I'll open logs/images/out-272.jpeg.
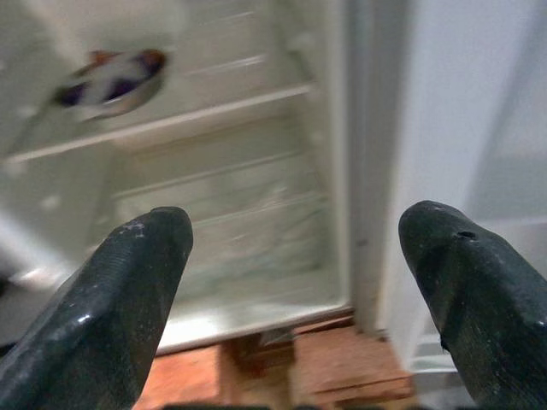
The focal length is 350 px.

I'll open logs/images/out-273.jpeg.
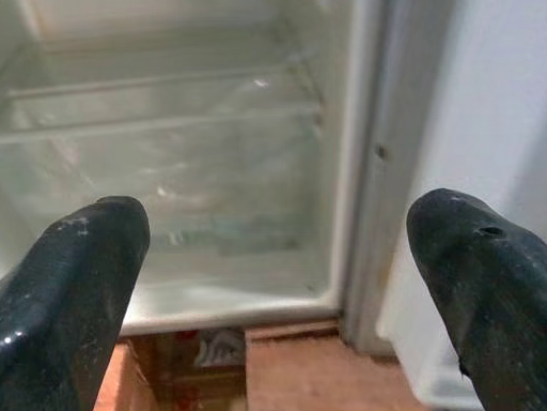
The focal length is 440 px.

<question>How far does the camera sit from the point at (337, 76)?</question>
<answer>about 38.3 centimeters</answer>
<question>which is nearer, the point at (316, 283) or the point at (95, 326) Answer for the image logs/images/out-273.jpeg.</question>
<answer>the point at (95, 326)</answer>
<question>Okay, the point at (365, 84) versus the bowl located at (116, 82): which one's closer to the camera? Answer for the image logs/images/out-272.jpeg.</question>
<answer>the point at (365, 84)</answer>
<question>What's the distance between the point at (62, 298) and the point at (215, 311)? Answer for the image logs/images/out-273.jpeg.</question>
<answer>about 49.0 centimeters</answer>
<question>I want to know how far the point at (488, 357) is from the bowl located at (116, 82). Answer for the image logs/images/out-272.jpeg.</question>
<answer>about 48.7 centimeters</answer>
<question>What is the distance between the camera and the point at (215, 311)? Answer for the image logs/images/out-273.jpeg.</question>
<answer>about 53.5 centimeters</answer>
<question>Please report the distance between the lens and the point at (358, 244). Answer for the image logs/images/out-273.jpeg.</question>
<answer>about 41.8 centimeters</answer>
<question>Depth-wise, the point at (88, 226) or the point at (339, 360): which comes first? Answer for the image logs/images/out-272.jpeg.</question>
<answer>the point at (88, 226)</answer>
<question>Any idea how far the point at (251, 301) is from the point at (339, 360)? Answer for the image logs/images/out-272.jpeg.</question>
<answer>about 19.6 centimeters</answer>
